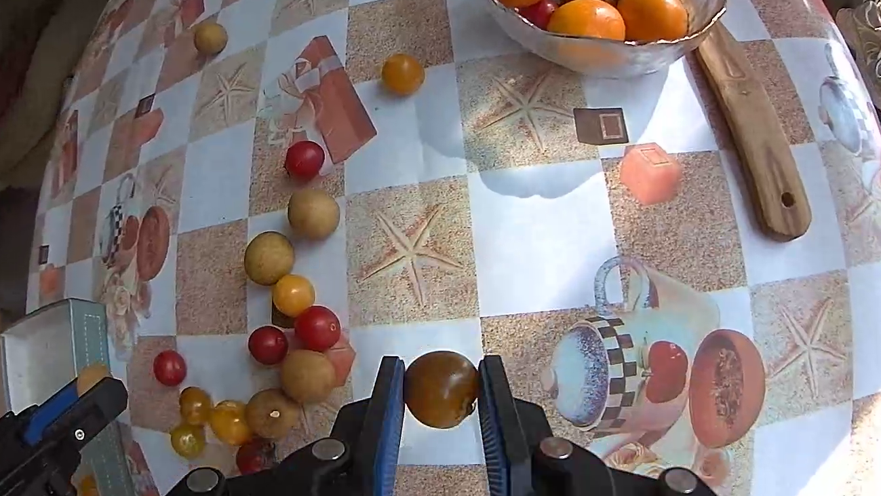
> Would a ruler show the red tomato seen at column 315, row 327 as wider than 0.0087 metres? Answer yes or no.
Yes.
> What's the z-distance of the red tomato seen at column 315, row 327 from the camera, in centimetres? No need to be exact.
18 centimetres.
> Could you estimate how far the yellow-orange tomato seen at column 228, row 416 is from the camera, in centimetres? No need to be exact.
18 centimetres.
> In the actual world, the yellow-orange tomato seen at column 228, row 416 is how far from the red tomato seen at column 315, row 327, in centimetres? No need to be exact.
7 centimetres.
